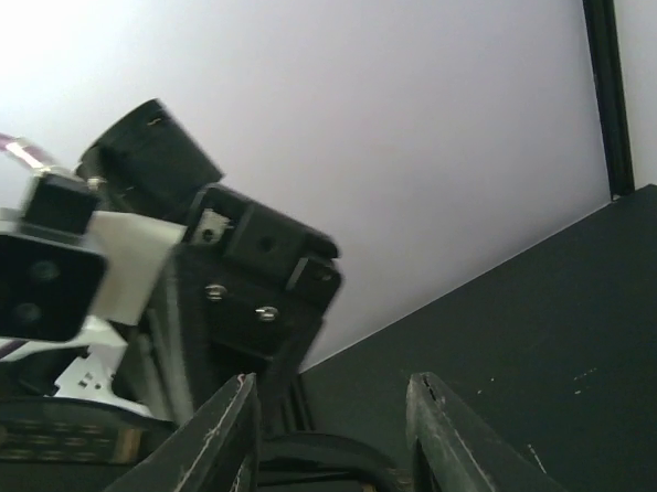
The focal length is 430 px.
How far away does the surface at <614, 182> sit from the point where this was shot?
0.785 m
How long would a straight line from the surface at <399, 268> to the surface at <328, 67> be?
0.350 m
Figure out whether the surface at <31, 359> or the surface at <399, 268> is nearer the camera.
the surface at <31, 359>
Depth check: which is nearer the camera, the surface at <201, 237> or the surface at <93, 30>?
the surface at <201, 237>
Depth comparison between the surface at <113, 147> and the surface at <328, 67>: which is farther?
the surface at <328, 67>
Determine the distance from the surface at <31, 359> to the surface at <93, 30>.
0.403 m
